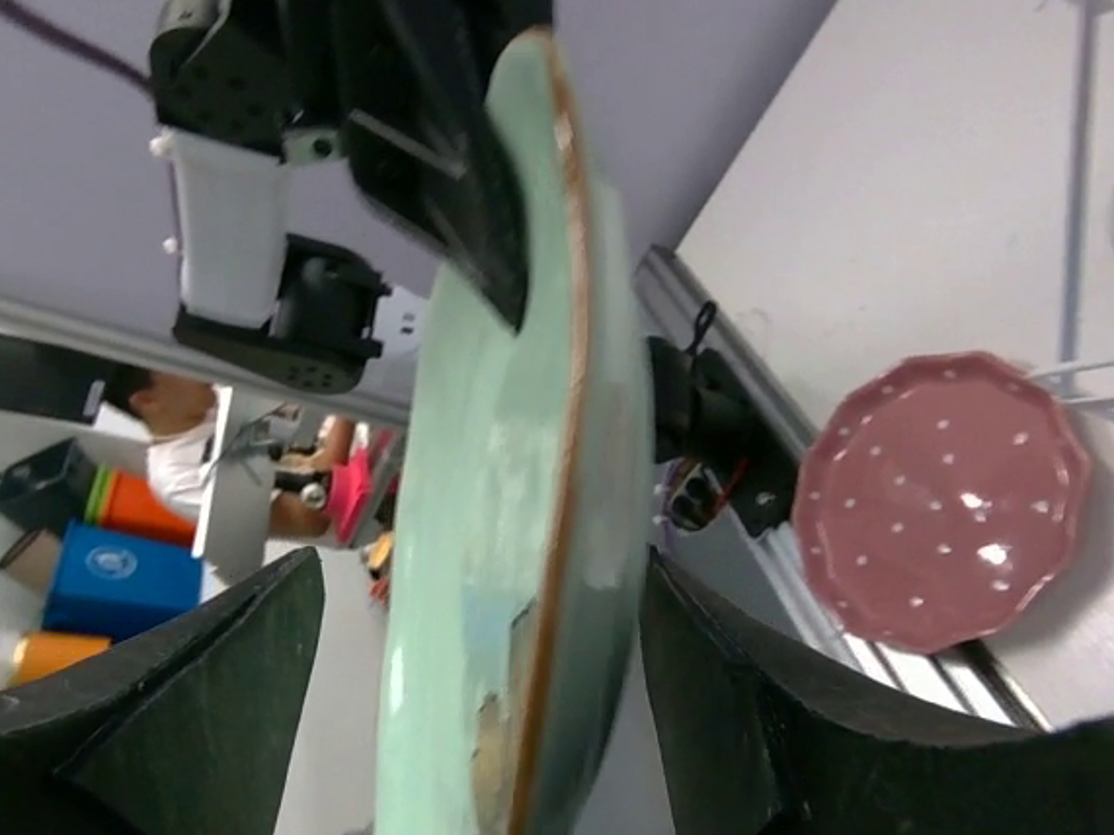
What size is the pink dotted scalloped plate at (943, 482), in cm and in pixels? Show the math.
Actual size ≈ 18.8 cm
Opposite edges: (831, 607), (1047, 392)
Size in the image = √((1047 - 831)² + (607 - 392)²) = 305 px
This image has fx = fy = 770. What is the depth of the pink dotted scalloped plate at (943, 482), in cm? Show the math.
Distance = focal length · actual size / size in the image = 770 · 18.8 / 305 = 47.5 cm
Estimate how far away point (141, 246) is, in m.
0.744
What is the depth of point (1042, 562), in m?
0.427
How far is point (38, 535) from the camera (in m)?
2.603
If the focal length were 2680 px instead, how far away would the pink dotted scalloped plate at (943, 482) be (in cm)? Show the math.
Distance = focal length · actual size / size in the image = 2680 · 18.8 / 305 = 165.2 cm
